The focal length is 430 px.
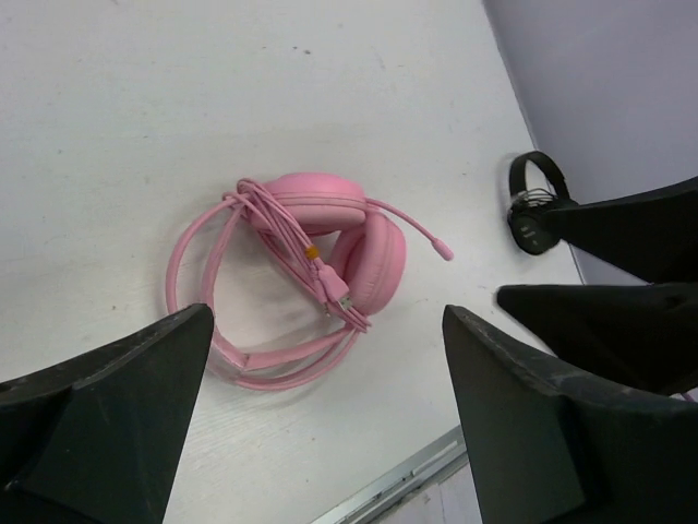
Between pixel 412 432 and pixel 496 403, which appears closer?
pixel 496 403

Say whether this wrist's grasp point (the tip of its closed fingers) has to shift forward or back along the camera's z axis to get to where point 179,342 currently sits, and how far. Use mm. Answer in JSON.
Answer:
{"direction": "back", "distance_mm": 24}

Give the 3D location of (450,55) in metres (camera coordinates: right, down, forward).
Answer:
(0.169, -0.323, 0.651)

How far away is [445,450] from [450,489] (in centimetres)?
4.3

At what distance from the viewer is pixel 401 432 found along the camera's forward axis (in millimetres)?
471

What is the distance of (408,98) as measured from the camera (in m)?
0.58

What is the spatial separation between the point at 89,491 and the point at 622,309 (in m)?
0.20

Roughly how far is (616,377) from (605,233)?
0.10 metres

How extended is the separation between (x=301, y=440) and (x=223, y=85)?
368 mm

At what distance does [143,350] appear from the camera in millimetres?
103

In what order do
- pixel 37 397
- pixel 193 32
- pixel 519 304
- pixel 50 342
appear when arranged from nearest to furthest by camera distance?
pixel 37 397, pixel 519 304, pixel 50 342, pixel 193 32

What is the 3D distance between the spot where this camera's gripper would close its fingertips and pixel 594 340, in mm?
135

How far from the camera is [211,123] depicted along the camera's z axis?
1.407ft

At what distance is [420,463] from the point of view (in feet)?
1.56

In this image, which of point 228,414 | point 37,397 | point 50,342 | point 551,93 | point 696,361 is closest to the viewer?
point 37,397

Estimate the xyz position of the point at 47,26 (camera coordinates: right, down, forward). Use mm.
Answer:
(-255, -208, 369)

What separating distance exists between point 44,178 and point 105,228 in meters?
0.06

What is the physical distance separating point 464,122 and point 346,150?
0.23 metres

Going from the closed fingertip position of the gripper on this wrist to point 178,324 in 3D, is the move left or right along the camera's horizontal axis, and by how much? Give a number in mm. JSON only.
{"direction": "left", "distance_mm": 42}

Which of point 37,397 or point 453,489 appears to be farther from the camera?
point 453,489

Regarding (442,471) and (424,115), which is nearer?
(442,471)

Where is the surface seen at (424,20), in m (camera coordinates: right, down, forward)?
(0.126, -0.368, 0.635)

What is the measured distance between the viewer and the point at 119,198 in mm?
372

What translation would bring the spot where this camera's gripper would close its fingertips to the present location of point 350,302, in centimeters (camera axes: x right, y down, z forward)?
(1.4, 1.5, 22.3)

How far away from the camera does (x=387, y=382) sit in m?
0.47

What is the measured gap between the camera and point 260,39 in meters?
0.48

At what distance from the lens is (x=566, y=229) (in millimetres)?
273
